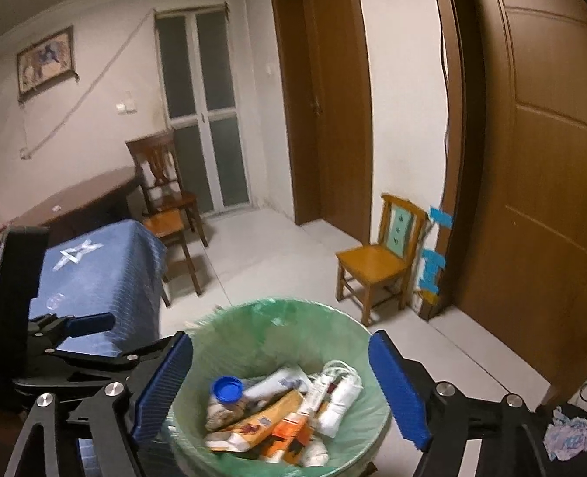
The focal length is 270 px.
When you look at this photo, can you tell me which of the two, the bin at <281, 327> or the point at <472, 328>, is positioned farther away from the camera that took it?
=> Farther: the point at <472, 328>
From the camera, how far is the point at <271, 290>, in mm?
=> Roughly 1542mm from the viewpoint.
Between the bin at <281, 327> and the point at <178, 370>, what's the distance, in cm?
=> roughly 28.7cm
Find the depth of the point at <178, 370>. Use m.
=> Somewhere near 0.092m.
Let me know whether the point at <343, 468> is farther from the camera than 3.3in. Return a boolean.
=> true
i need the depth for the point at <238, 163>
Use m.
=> 2.524m or so.
